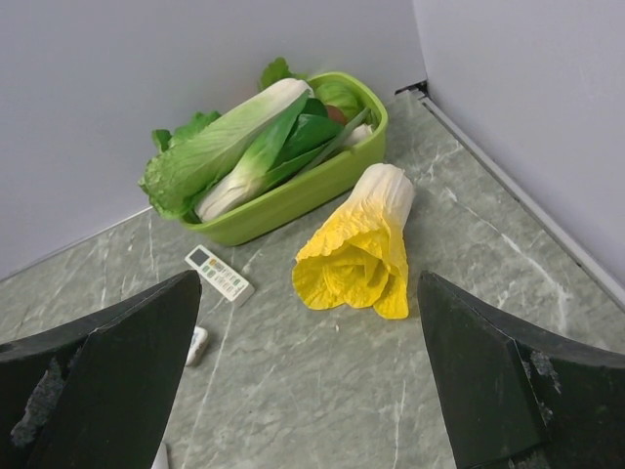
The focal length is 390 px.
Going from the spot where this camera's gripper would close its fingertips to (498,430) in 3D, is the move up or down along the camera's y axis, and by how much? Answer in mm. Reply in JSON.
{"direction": "down", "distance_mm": 23}

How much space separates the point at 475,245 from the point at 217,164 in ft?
1.152

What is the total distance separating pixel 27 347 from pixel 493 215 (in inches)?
19.09

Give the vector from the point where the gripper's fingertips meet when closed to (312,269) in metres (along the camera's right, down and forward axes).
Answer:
(-0.004, 0.027, 0.330)

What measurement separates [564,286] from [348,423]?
0.257m

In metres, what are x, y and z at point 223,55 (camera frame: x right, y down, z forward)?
(-0.165, -0.303, 0.653)

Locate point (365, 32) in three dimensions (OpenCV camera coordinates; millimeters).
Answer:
(81, -351, 670)

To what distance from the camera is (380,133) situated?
536mm

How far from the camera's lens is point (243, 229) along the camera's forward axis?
1.873 ft

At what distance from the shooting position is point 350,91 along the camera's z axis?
662 mm

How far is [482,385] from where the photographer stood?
0.289 ft

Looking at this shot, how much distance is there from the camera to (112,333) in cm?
8.9

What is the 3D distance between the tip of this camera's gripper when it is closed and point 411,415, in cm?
27.6

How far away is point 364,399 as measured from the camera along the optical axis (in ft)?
1.261

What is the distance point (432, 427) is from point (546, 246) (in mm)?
231

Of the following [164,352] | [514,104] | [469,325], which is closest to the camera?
[469,325]

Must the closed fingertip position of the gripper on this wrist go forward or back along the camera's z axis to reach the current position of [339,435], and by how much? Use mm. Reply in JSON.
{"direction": "forward", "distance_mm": 221}

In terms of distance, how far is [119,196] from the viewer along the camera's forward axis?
0.795 m

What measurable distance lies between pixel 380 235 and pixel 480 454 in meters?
0.310

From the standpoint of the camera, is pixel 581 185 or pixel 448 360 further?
pixel 581 185

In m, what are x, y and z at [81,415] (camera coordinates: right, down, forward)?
(-0.049, 0.038, 0.078)

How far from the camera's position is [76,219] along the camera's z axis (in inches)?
31.71

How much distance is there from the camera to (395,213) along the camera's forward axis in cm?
45.6

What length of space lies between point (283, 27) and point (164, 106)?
25.4 cm

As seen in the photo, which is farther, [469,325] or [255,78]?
[255,78]

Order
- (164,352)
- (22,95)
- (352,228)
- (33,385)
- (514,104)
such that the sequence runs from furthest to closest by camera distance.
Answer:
(22,95) → (514,104) → (352,228) → (164,352) → (33,385)
